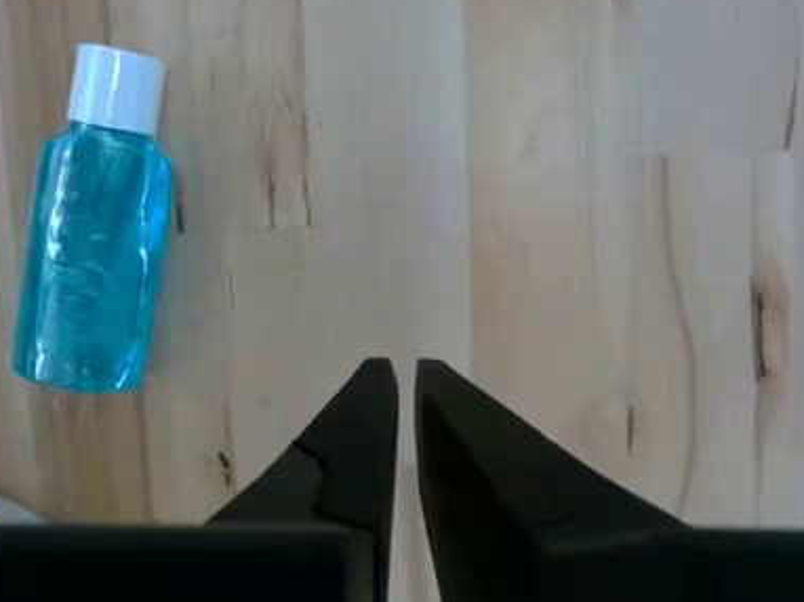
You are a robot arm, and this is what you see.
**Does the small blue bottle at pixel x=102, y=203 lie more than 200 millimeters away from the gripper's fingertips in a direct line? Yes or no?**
No.

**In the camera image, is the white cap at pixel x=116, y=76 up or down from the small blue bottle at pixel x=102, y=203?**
up

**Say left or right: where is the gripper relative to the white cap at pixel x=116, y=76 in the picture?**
right

